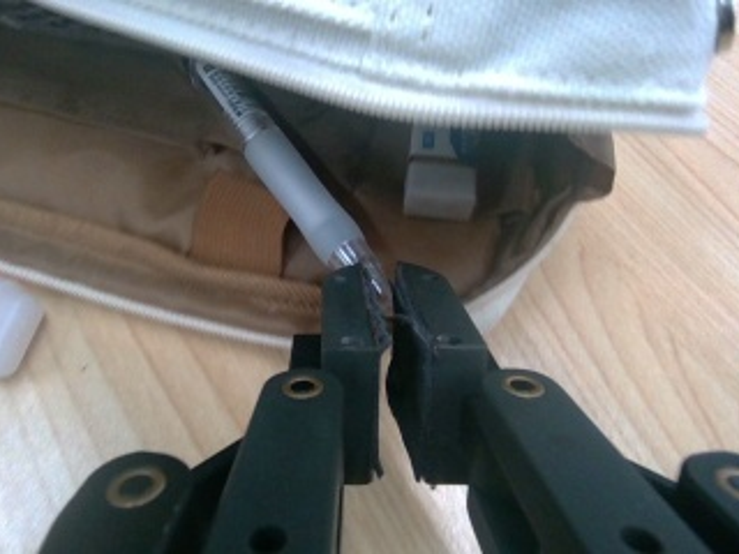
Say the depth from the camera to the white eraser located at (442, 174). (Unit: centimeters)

13.3 centimetres

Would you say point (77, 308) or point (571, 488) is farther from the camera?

point (77, 308)

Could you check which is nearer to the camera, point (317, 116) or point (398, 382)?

point (398, 382)

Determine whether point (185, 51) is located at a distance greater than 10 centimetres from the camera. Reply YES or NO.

NO

